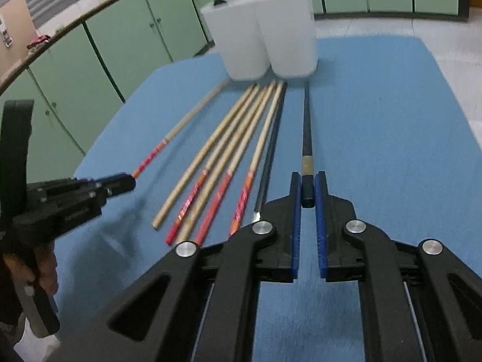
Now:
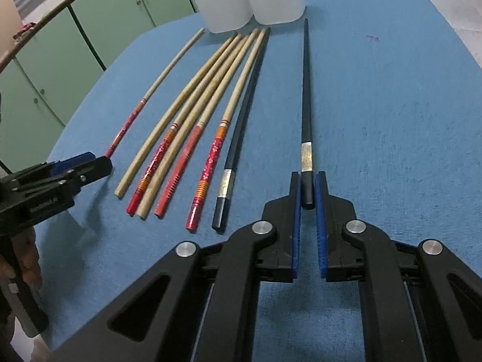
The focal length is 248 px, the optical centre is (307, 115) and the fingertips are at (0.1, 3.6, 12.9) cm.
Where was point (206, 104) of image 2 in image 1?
[233, 154]
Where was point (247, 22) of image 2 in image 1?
[265, 72]
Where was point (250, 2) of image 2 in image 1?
[267, 54]
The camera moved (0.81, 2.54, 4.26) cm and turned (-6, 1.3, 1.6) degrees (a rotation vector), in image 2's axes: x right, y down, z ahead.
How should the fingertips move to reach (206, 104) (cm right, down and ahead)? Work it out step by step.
In image 1: (233, 154)
Lens distortion: small
Corrected for the turn = (233, 154) rotated by (6, -1.3, -1.6) degrees = (228, 130)
Shift in y = 130 − 104 = 26 px
Pixels from centre = 130 − 115 = 15 px
Depth = (focal length × move down − pixels from centre × move ahead) / shift = (248 × 2.54 − 15 × 4.26) / 26 = (629.92 − 63.9) / 26 = 566.02 / 26 = 21.8 cm
Right of the camera ≈ -9.3 cm
Down from the camera ≈ -1.0 cm
From the fingertips = (right, down, depth) − fingertips = (-9.3, -1.0, 21.8) − (0.1, 3.6, 12.9) = (-9.4, -4.6, 8.9) cm
Is that point where the fingertips would close? no
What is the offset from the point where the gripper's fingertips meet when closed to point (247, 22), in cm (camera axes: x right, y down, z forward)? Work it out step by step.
In image 1: (265, 72)
Lens distortion: too large to triangulate
Depth ≈ 31.9 cm
Right of the camera ≈ -8.3 cm
Down from the camera ≈ -12.9 cm
From the fingertips = (right, down, depth) − fingertips = (-8.3, -12.9, 31.9) − (0.1, 3.6, 12.9) = (-8.4, -16.5, 19.0) cm
Is that point where the fingertips would close? no
